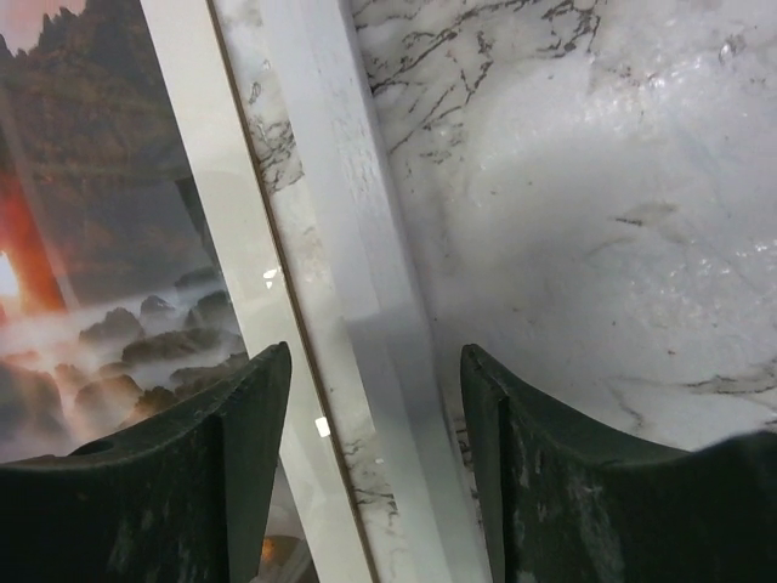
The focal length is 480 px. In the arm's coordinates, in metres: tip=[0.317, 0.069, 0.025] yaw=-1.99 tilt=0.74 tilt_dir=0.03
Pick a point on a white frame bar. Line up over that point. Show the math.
White frame bar: at (313, 47)
Going straight down, the gripper lands at: (385, 348)
Gap right in the picture: about -0.020 m
Gap up in the picture: about 0.093 m
Picture right, in the arm's axes = (cos(yaw), sin(yaw)) = (cos(-1.99), sin(-1.99)) = (-0.407, -0.913)
Picture up, in the arm's axes = (-sin(yaw), cos(yaw)) = (0.913, -0.407)
Move = gap right * picture right + gap up * picture up = -0.020 * (-0.407, -0.913) + 0.093 * (0.913, -0.407) = (0.093, -0.020) m
Target = tip + move = (0.317, 0.069) + (0.093, -0.020) = (0.410, 0.049) m
Length of the move = sqrt(0.093^2 + (-0.020)^2) = 0.095 m
Lined up before the move (within 0.02 m)? 0.095 >= 0.02, so no
